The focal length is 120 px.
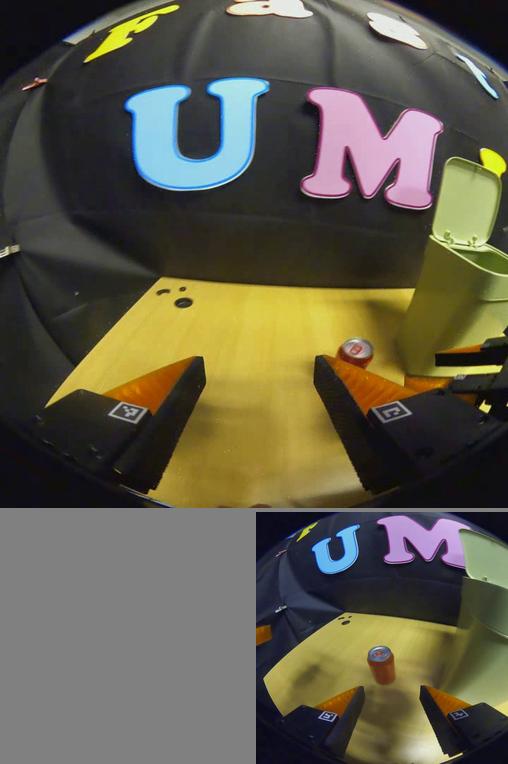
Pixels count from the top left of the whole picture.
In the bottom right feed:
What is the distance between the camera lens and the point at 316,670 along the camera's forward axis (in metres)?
0.359

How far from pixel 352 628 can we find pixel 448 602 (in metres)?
0.479

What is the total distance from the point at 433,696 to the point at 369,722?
0.632 ft

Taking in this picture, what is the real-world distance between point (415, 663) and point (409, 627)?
0.231 m

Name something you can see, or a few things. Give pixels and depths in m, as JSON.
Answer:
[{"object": "pop can", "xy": [381, 664], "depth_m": 0.226}, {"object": "desktop", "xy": [324, 662], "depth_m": 0.391}]

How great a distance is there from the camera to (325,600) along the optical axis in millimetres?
674

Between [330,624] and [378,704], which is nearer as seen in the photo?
[378,704]

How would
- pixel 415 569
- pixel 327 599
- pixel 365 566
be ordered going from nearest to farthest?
pixel 415 569 < pixel 365 566 < pixel 327 599

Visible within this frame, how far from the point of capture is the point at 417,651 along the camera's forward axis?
37.4 cm

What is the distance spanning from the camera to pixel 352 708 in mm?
89

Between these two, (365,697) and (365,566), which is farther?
(365,566)

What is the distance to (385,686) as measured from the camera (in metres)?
0.277

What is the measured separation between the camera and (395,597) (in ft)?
1.582

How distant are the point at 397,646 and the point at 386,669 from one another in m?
0.184

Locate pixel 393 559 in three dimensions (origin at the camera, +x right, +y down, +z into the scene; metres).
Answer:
(0.034, -0.328, 0.315)

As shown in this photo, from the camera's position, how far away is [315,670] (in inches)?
14.24

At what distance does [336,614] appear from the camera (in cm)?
77.0

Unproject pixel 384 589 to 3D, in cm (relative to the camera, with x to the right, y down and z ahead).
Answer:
(0.8, -24.5, 46.1)
